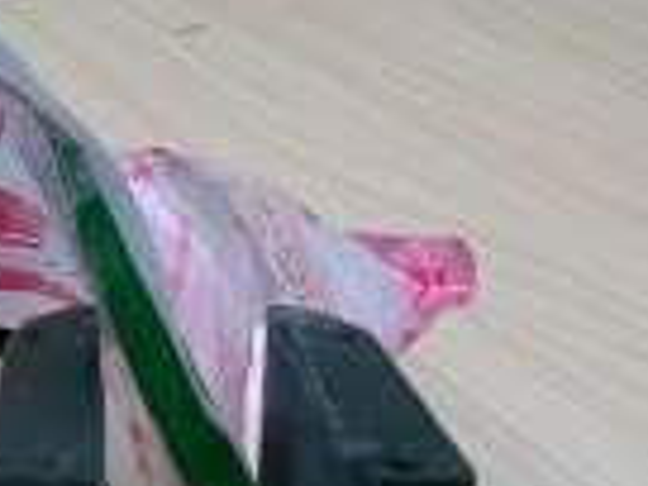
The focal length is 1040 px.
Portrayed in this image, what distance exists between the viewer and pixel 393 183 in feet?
1.43

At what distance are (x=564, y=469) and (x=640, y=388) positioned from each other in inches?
1.80

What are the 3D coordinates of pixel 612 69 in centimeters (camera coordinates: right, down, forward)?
(12.5, -7.7, 51.2)

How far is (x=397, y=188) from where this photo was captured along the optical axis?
17.14 inches

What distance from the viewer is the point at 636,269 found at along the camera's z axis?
403 mm

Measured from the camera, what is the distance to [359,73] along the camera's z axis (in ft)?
1.66

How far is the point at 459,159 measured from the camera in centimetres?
45.2

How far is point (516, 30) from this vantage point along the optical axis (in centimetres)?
54.0

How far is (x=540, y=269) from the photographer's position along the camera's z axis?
0.40m

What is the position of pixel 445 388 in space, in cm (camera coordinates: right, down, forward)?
(3.8, 4.8, 35.0)

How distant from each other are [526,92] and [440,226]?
107mm

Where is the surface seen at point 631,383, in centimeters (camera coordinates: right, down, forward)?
(9.5, 4.6, 35.7)

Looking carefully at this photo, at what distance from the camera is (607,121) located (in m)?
0.48

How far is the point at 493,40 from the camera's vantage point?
531mm

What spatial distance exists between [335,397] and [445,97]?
1.358 ft
